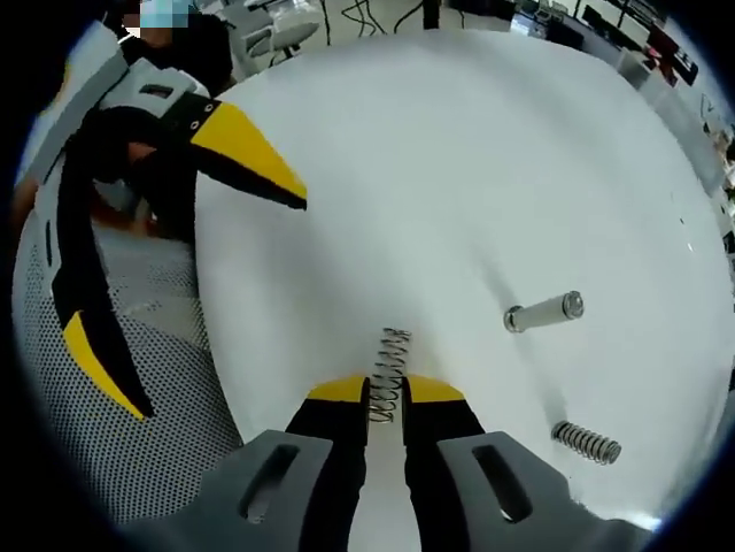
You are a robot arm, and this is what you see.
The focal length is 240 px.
[request] So how far away from us is the metal pin at 543,312 in this picture? Round it.
[reply] The distance between the camera and the metal pin at 543,312 comes out to 9cm.
[request] So how far away from us is the small spring at 392,357 in this picture? Round it.
[reply] The distance between the camera and the small spring at 392,357 comes out to 13cm.
[request] So how far away from us is the point at 495,167 in this picture? Round it.
[reply] The distance between the camera and the point at 495,167 comes out to 16cm.
[request] So how far away from us is the point at 343,67 in this picture? Round it.
[reply] The distance between the camera and the point at 343,67 comes out to 22cm.
[request] So how far away from us is the point at 518,376 in this picture? Round it.
[reply] The distance between the camera and the point at 518,376 comes out to 12cm.
[request] So how far away from us is the point at 208,407 in this picture? Round it.
[reply] The distance between the camera and the point at 208,407 comes out to 13cm.
